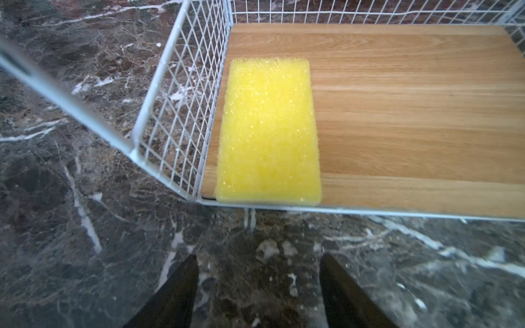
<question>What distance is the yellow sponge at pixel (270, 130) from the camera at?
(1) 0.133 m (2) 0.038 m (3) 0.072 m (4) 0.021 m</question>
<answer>1</answer>
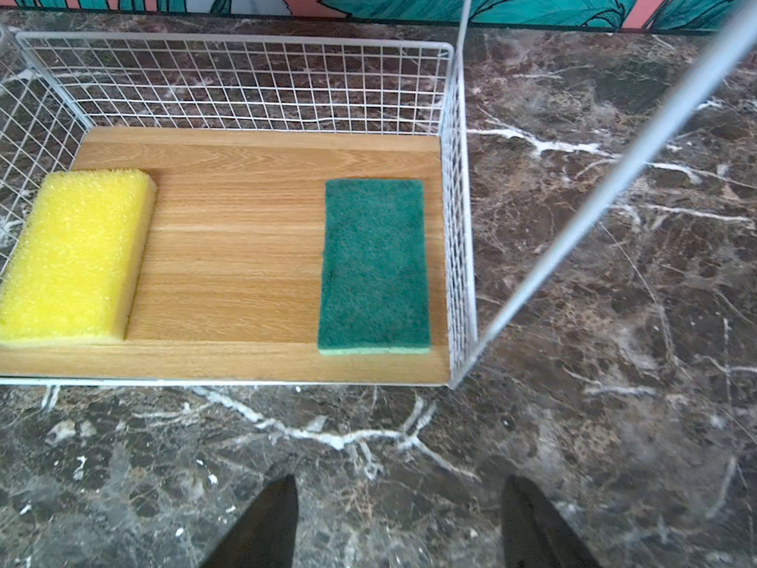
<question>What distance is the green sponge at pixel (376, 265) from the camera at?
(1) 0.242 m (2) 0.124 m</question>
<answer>1</answer>
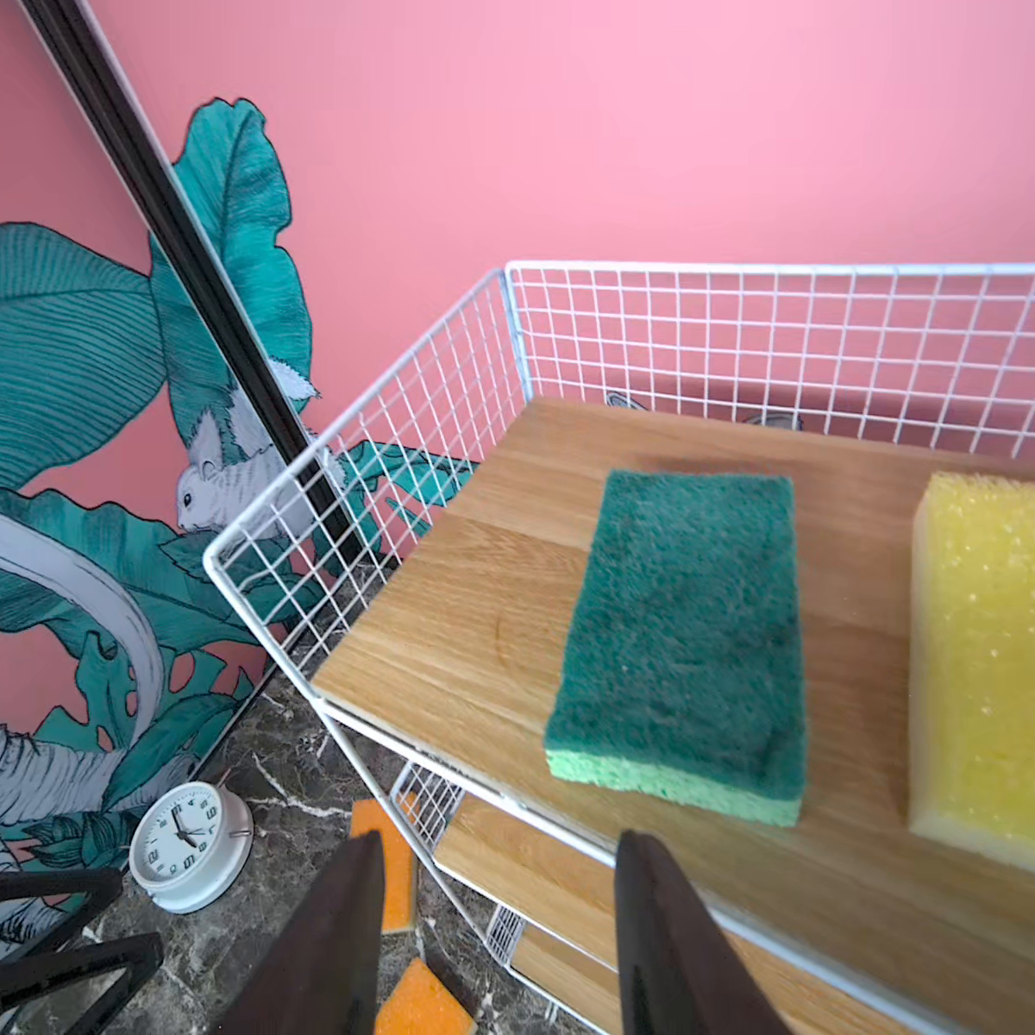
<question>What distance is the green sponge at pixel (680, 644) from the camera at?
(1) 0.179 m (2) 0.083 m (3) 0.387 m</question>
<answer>1</answer>
